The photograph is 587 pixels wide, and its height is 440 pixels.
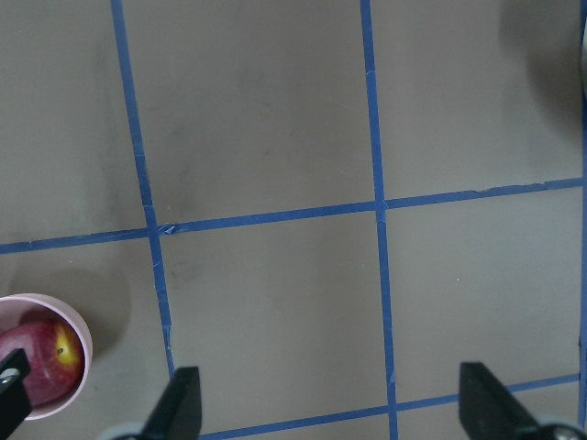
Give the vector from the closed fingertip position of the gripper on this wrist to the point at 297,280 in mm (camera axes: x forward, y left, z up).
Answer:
(292, 9, -5)

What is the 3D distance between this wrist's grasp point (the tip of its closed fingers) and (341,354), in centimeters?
32.6

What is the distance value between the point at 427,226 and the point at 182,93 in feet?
0.94

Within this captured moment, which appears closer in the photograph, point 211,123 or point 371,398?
point 211,123

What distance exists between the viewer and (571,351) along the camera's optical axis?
19.83 inches

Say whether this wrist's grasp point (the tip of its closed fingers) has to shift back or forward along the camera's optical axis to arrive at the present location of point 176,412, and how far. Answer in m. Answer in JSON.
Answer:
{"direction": "back", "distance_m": 0.044}

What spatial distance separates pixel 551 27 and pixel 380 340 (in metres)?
0.38

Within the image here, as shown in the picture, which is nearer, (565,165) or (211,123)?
(211,123)

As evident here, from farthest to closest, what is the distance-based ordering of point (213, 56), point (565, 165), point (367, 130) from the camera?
point (565, 165) > point (367, 130) > point (213, 56)

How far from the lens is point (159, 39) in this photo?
15.74 inches

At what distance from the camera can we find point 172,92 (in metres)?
0.41

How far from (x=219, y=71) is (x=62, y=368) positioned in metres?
0.31

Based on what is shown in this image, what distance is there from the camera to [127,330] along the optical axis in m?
0.44

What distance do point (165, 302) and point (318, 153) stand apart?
0.722ft

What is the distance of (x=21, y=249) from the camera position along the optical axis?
418 mm

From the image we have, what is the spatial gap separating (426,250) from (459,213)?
0.05 metres

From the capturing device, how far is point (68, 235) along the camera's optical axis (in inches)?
16.53

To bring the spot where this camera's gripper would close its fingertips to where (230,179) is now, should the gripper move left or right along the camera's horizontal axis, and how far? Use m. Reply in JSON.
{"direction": "left", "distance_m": 0.077}

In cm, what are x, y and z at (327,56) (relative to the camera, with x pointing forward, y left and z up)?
(41.9, -3.3, 16.3)

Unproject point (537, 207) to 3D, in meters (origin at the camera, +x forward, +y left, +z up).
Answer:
(0.469, -0.268, 0.015)

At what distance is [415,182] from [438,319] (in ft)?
0.52

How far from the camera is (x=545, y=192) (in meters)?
0.47

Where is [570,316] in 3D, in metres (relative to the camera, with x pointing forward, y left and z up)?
(0.496, -0.323, -0.112)

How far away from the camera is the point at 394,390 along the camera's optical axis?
1.595 feet

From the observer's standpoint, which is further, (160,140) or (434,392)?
(434,392)

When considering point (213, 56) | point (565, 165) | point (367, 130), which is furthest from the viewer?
point (565, 165)

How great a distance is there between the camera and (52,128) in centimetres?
40.2
